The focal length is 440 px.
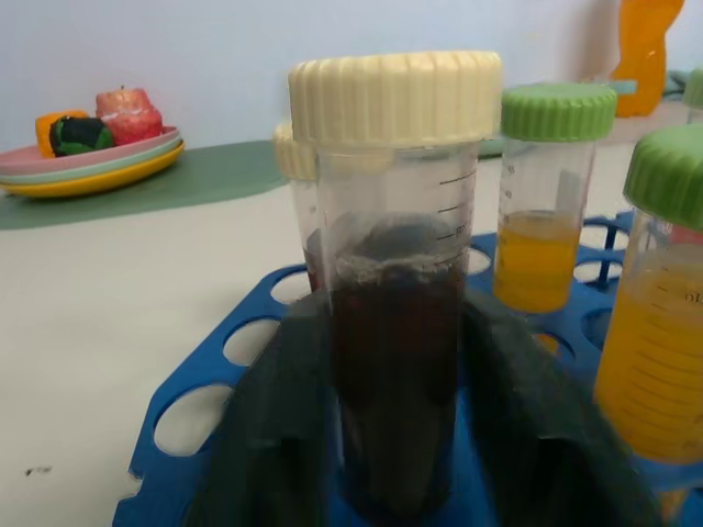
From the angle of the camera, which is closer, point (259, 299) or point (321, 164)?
point (321, 164)

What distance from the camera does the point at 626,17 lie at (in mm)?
495

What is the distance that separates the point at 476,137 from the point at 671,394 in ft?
0.24

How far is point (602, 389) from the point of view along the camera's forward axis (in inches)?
4.29

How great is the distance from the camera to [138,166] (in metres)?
0.44

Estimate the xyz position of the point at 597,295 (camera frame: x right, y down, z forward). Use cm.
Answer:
(9.3, 1.1, 16.4)

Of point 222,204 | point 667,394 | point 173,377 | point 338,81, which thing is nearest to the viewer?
point 338,81

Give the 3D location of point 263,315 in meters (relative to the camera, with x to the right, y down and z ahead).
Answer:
(-0.033, 0.019, 0.163)

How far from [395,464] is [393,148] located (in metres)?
0.06

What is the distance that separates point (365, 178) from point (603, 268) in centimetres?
15.8

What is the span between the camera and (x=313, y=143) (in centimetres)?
6.9

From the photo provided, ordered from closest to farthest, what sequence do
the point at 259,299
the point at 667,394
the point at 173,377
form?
the point at 667,394 → the point at 173,377 → the point at 259,299

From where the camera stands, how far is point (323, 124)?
0.07 m

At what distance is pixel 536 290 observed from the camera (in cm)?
15.8

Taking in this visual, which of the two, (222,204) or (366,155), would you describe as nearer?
(366,155)

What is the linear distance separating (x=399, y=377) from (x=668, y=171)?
0.198 ft

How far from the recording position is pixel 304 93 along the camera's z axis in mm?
66

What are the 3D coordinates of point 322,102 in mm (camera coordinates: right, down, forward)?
(-4, -24, 64)

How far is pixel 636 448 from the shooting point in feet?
0.34

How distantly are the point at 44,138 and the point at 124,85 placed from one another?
11.3 centimetres

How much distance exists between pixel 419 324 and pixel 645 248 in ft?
0.17

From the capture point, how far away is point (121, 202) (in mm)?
425
